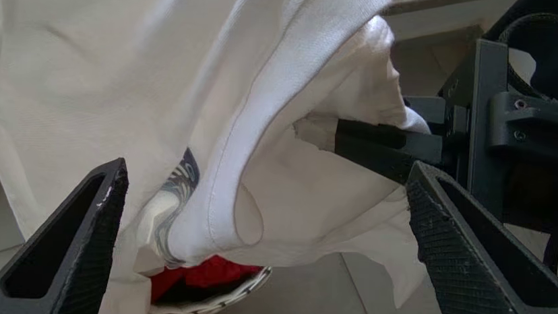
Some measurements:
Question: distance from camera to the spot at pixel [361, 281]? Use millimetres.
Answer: The camera is 1111 millimetres from the spot at pixel [361, 281].

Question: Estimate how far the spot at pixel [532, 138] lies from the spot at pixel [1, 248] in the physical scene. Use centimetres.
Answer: About 99 centimetres apart.

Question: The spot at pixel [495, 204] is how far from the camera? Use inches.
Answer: Roughly 8 inches from the viewpoint.

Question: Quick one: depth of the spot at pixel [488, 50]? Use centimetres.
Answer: That's 23 centimetres.

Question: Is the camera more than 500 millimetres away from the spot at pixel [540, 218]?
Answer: No

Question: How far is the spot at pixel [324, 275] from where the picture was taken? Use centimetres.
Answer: Close to 108 centimetres.

